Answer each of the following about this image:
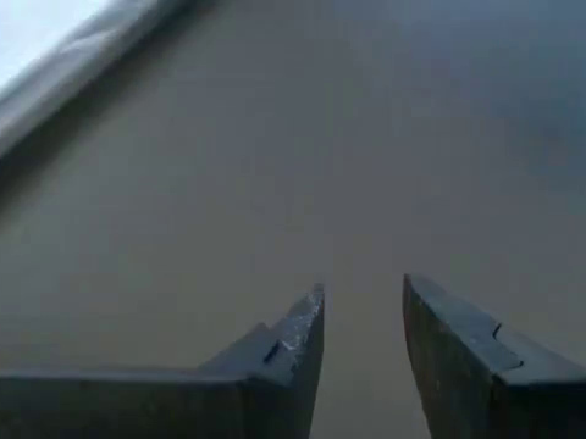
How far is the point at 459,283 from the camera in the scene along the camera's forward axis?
20.7cm

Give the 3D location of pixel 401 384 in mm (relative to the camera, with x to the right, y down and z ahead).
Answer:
(52, 79, 184)

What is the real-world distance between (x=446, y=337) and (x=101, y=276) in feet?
0.63

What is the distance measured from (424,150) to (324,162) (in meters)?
0.07

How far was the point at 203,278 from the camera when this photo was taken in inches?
8.40

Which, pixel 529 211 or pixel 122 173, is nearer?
pixel 529 211

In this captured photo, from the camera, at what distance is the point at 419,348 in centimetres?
9.0

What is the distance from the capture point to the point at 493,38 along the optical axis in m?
0.31

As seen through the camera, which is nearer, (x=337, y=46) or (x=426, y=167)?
(x=426, y=167)

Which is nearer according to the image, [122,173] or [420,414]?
[420,414]

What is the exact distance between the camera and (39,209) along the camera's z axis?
0.24 m

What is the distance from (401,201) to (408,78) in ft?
0.36

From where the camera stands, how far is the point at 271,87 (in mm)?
284

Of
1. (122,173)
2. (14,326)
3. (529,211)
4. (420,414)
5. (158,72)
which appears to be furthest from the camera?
(158,72)

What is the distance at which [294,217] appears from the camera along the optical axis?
230mm

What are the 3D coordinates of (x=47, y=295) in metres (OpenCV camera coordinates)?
(-0.127, 0.040, 0.211)

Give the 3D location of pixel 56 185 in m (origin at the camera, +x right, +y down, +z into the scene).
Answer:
(-0.142, -0.020, 0.245)

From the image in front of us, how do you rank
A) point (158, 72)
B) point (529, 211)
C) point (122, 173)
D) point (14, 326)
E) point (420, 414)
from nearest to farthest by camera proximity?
point (420, 414)
point (14, 326)
point (529, 211)
point (122, 173)
point (158, 72)

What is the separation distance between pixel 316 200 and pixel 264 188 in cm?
3.3

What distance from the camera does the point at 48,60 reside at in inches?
11.90

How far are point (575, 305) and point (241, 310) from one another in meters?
0.18

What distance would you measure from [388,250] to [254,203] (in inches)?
3.26

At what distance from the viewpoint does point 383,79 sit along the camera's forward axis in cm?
28.6
